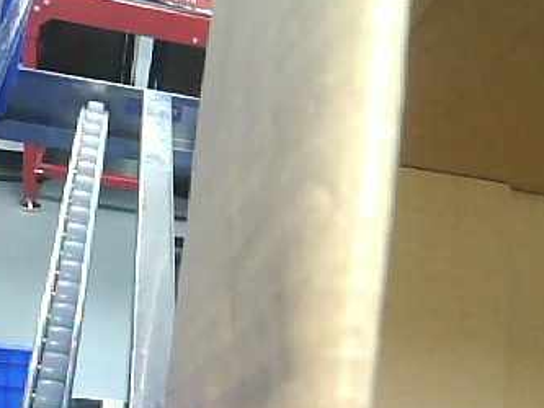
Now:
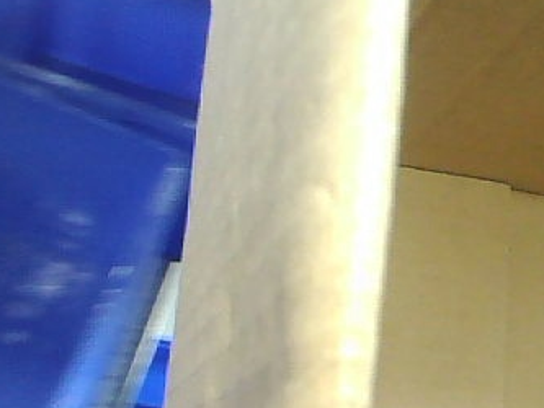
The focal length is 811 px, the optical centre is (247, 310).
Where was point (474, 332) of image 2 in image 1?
[473, 332]
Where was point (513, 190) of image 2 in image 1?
[513, 189]
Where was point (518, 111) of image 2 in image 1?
[518, 110]
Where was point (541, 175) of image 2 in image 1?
[540, 174]
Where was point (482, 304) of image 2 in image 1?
[481, 304]
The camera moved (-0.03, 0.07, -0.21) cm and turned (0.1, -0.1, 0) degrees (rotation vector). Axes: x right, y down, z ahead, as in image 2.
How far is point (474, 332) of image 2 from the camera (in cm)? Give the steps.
In image 1: (473, 332)
Lens distortion: small
Without the rotation = (473, 332) rotated by (-0.1, 0.1, 0) degrees = (475, 333)
Disparity in x = 475 - 474 = 1 px, too small to triangulate
Depth ~ 35.1 cm
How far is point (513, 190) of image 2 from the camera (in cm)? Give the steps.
In image 1: (513, 189)
Lens distortion: small
Without the rotation = (513, 189) rotated by (-0.1, 0.1, 0) degrees = (514, 190)
Disparity in x = 514 - 513 = 1 px, too small to triangulate
Depth ~ 36.9 cm
